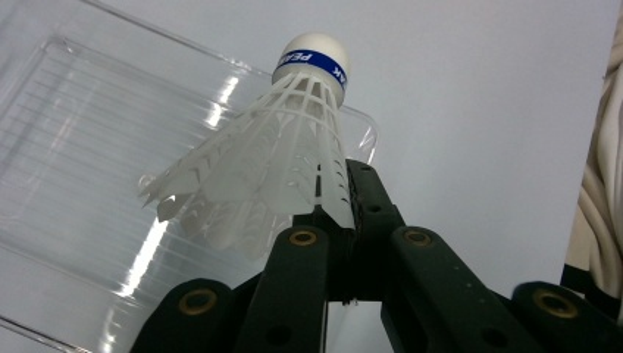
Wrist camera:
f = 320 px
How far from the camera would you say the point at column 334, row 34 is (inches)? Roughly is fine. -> 10 inches
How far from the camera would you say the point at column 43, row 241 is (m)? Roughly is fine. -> 0.22 metres
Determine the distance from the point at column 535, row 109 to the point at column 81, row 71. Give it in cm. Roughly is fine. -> 37 centimetres
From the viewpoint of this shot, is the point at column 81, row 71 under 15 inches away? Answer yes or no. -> yes
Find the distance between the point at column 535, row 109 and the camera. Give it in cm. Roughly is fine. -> 27 centimetres
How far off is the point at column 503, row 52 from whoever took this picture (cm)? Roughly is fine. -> 27 centimetres
